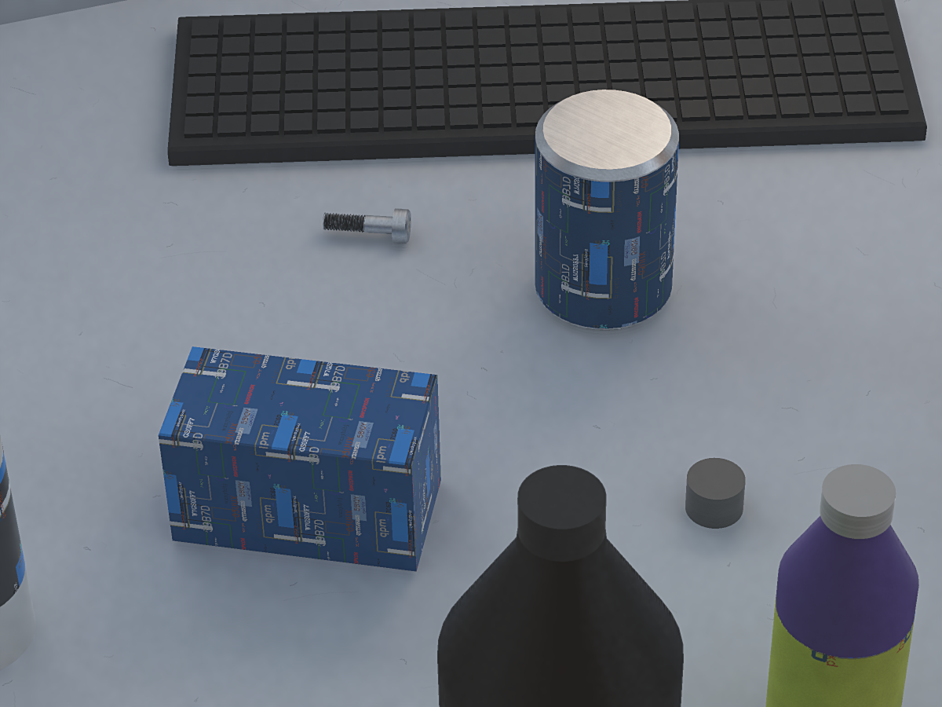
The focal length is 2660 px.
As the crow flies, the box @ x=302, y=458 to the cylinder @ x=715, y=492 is 0.21 m.
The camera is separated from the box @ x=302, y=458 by 1.25 m.
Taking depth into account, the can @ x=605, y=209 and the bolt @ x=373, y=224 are 0.16 m apart.
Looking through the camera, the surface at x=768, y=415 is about 1.37 m away.
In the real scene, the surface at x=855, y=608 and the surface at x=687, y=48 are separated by 0.55 m, point to point.
